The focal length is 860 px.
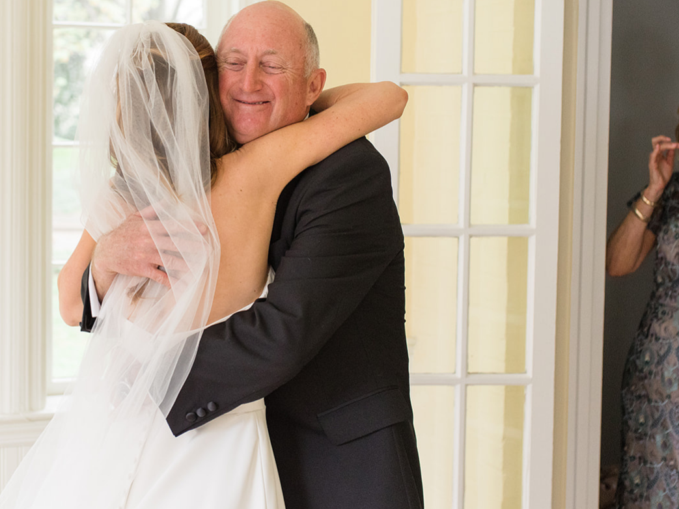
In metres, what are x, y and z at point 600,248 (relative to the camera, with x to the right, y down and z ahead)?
(0.85, -0.02, 2.77)

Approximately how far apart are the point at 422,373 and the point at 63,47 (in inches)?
65.7

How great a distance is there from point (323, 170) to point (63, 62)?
188 centimetres

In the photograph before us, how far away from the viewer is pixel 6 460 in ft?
9.45

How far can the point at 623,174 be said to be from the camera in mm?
3872

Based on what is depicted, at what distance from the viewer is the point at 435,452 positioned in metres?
2.67

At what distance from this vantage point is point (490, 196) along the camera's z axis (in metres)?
2.64

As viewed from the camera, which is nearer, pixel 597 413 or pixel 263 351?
pixel 263 351

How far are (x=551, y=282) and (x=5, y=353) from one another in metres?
1.80

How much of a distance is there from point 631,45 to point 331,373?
2.93 m

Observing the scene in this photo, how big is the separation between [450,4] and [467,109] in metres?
0.32

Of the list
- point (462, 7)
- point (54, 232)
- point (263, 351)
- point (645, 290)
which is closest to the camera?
point (263, 351)

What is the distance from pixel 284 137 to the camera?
1.51 meters

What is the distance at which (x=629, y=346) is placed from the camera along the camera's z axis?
392cm

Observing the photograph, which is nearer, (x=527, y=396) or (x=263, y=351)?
(x=263, y=351)

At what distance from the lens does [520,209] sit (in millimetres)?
2648

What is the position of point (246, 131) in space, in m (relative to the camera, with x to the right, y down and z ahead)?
(-0.17, -0.22, 1.56)

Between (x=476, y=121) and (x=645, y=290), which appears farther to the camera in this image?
(x=645, y=290)

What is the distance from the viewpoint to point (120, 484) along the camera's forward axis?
56.0 inches

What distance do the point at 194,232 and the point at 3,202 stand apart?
169 cm

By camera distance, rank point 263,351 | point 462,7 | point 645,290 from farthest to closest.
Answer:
1. point 645,290
2. point 462,7
3. point 263,351

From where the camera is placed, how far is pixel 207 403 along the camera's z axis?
1.41 metres

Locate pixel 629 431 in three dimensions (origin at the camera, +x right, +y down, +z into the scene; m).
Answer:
(1.07, 0.65, 3.09)
